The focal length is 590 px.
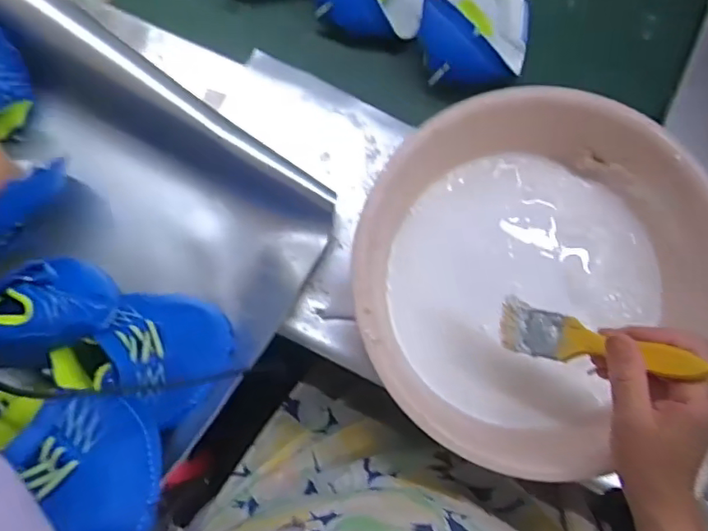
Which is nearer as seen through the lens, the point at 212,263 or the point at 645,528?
the point at 645,528

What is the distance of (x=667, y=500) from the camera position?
1.267 ft

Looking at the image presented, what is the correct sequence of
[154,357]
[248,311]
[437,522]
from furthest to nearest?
[248,311] → [154,357] → [437,522]

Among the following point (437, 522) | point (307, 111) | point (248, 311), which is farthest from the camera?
point (307, 111)

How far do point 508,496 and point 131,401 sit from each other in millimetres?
346

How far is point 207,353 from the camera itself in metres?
0.533

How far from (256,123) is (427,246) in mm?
230

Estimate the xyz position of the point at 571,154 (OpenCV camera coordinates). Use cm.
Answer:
(20.1, -10.3, 53.9)

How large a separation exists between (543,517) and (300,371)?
0.280 meters

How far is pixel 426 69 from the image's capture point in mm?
622

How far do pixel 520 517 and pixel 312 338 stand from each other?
254 millimetres

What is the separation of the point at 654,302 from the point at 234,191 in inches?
15.69

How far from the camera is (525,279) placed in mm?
535

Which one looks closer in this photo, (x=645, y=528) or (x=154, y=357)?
(x=645, y=528)

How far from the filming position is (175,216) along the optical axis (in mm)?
582

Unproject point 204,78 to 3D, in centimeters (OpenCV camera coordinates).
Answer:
(-16.2, -20.2, 64.1)

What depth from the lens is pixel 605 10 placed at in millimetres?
732

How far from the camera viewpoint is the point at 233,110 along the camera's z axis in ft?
2.059

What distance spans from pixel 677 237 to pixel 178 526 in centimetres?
52.3

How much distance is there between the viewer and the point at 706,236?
0.469m

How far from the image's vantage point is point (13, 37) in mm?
564

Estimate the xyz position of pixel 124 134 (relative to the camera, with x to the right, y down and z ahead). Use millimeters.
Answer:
(-220, -126, 572)
